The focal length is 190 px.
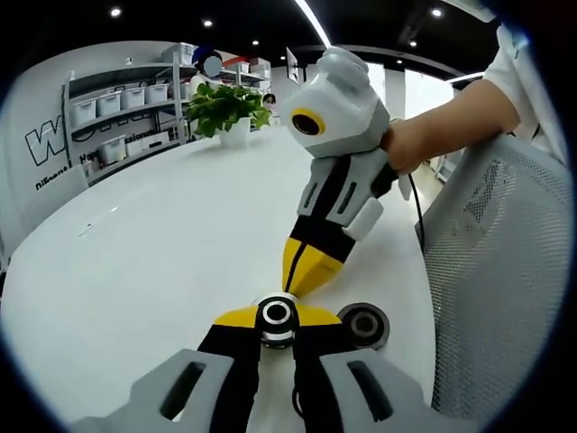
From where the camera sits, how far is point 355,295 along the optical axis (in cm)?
15.1

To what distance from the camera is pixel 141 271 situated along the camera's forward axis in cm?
17.0

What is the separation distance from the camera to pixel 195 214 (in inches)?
10.97

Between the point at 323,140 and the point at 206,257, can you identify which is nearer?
the point at 323,140

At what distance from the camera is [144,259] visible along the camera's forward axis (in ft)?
0.618

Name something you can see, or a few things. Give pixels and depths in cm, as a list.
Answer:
- potted plant (226, 104): 61.9 cm

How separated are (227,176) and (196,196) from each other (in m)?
0.107

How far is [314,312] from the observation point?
94 mm

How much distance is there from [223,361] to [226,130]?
776 millimetres

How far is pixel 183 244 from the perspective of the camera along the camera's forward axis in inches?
8.48

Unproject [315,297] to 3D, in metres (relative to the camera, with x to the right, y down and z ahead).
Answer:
(0.026, 0.066, 0.152)

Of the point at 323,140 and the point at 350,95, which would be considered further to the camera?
the point at 323,140

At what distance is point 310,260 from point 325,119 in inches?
3.81

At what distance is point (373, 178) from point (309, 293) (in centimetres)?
10.7

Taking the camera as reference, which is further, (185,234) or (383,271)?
(185,234)

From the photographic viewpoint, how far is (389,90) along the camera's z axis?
3.864 metres

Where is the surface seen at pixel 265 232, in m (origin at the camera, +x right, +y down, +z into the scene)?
(-0.024, 0.016, 0.234)

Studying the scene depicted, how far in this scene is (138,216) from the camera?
28.2 cm
